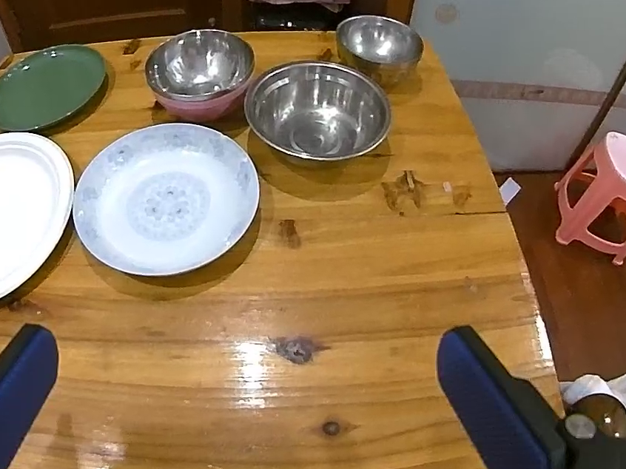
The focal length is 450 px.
Q: How wide must the gripper open to fit around the patterned blue-white plate at pixel <165, 199>?
A: 17.9 cm
Q: Tell me how far it is between the small steel bowl at pixel <309, 109> and the patterned blue-white plate at pixel <165, 199>.
A: 19.0 cm
Q: How far is the pink stool at pixel <625, 176> located from the green plate at pixel <46, 86>?
A: 134.5 cm
Q: Is the small steel bowl at pixel <309, 109> nearer the camera than the pink stool at pixel <625, 176>, or is it the reverse?
A: the small steel bowl
Q: So how far away from us is the patterned blue-white plate at pixel <165, 199> in this picture?
A: 44.3 cm
